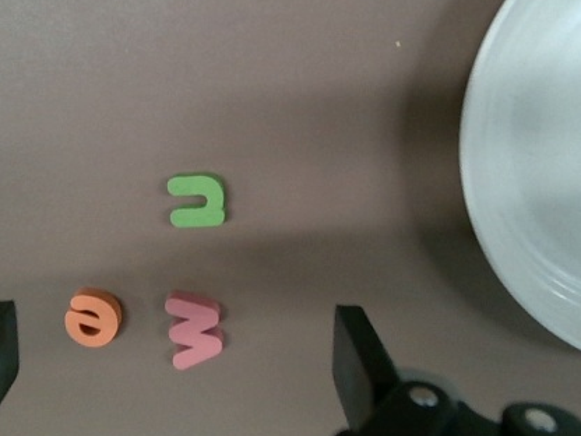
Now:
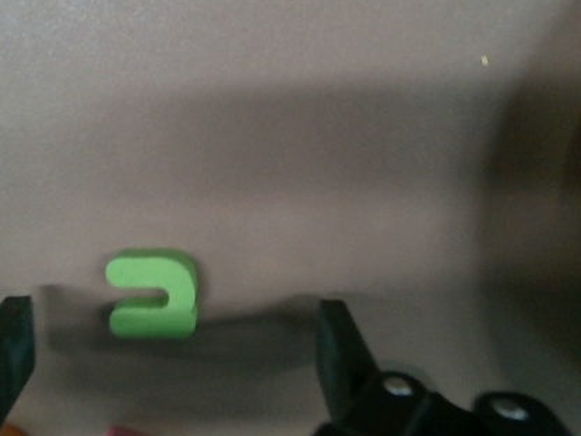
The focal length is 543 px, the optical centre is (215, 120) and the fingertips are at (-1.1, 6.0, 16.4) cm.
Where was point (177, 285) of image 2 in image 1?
[212, 193]
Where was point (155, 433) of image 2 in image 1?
[203, 293]
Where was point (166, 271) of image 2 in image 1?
[205, 185]
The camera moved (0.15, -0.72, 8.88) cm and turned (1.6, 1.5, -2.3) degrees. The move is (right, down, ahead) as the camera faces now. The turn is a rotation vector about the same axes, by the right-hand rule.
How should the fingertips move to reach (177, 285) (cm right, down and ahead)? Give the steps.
In image 1: (212, 193)
Lens distortion: small
Corrected for the turn = (212, 193) rotated by (-1.6, -1.5, 2.3) degrees = (194, 208)
Parallax in y = 208 - 285 = -77 px
Pixels from centre = 208 - 120 = 88 px
Depth = (focal length · move down - pixels from centre · move ahead) / parallax = (543 · (-0.72) - 88 · 8.88) / (-77) = (-390.96 - 781.44) / (-77) = -1172.4 / (-77) = 15.2 cm
Right of the camera = (x - centre x) · depth / focal length = (177 - 215) · 15.2 / 543 = -1.1 cm
Down from the camera = (y - centre y) · depth / focal length = (285 - 120) · 15.2 / 543 = 4.6 cm
Offset = (right, down, depth) - fingertips = (-1.1, 4.6, 15.2) - (-1.1, 6.0, 16.4) = (0.0, -1.4, -1.2) cm
Would closing now pinch that exact spot? maybe
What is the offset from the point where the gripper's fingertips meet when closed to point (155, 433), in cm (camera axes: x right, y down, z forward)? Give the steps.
In image 1: (203, 293)
Lens distortion: small
Corrected for the turn = (203, 293) rotated by (-1.6, -1.5, 2.3) degrees = (181, 309)
Parallax in y = 309 - 433 = -124 px
Pixels from centre = 309 - 120 = 189 px
Depth = (focal length · move down - pixels from centre · move ahead) / parallax = (543 · (-0.72) - 189 · 8.88) / (-124) = (-390.96 - 1678.32) / (-124) = -2069.28 / (-124) = 16.7 cm
Right of the camera = (x - centre x) · depth / focal length = (155 - 215) · 16.7 / 543 = -1.8 cm
Down from the camera = (y - centre y) · depth / focal length = (433 - 120) · 16.7 / 543 = 9.6 cm
Offset = (right, down, depth) - fingertips = (-1.8, 9.6, 16.7) - (-1.1, 6.0, 16.4) = (-0.7, 3.6, 0.3) cm
Would closing now pinch that exact spot? no
